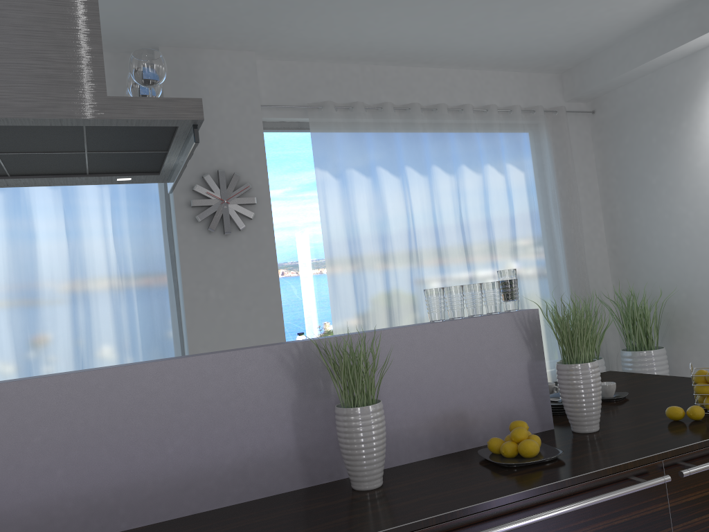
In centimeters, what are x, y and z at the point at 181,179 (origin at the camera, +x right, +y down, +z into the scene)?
(-132, -66, 467)

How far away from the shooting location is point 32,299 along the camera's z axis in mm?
4284

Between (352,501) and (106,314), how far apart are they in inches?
129

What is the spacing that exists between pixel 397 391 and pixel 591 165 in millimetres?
5219

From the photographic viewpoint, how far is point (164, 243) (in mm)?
4639

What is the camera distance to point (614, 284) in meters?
6.38

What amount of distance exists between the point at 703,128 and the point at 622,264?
154 centimetres

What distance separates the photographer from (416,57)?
5.50 meters

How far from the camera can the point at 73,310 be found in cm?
434

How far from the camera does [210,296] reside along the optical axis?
15.3ft

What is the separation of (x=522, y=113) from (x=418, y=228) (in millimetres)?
1702

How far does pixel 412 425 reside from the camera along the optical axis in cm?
205

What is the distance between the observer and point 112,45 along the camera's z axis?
4588 millimetres

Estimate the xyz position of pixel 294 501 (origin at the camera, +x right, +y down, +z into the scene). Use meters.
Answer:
(-0.17, 0.68, 1.77)

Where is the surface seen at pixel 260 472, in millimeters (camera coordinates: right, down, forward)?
(-282, 619, 1845)

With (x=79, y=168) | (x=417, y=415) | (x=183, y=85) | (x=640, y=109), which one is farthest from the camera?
(x=640, y=109)

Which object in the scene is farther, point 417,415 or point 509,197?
point 509,197

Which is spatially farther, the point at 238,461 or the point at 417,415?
the point at 417,415

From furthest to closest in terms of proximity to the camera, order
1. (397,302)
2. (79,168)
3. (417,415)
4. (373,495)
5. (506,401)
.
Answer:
(397,302)
(79,168)
(506,401)
(417,415)
(373,495)

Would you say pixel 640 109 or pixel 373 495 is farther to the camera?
pixel 640 109

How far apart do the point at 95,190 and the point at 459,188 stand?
3139 millimetres

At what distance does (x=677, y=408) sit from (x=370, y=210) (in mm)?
3438

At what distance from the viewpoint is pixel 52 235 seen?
4351mm
